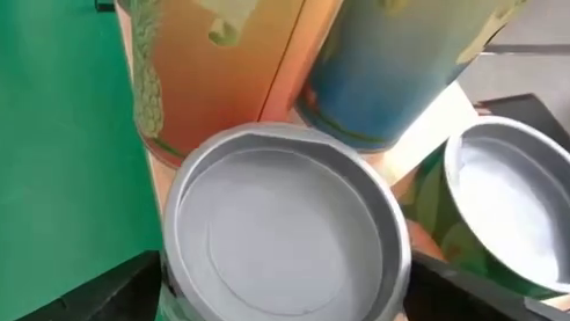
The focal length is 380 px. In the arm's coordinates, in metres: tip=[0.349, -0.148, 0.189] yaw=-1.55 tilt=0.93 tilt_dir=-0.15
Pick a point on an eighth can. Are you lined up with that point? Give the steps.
Eighth can: pixel (284, 248)
Where the gripper would land if lowered straight down: (289, 274)
Offset right in the image ≈ -0.005 m
Offset up in the image ≈ 0.004 m
Image right, in the arm's axes = (cos(yaw), sin(yaw)) = (cos(-1.55), sin(-1.55)) = (0.021, -1.000)
Image up, in the arm's axes = (-sin(yaw), cos(yaw)) = (1.000, 0.021)
Move = offset right × image right + offset up × image up = -0.005 × (0.021, -1.000) + 0.004 × (1.000, 0.021) = (0.004, 0.005) m
Goal = tip + move = (0.349, -0.148) + (0.004, 0.005) = (0.353, -0.143) m
Distance to move = √(0.004² + 0.005²) = 0.006 m
Lined up (within 0.02 m)? 0.006 < 0.02, so yes
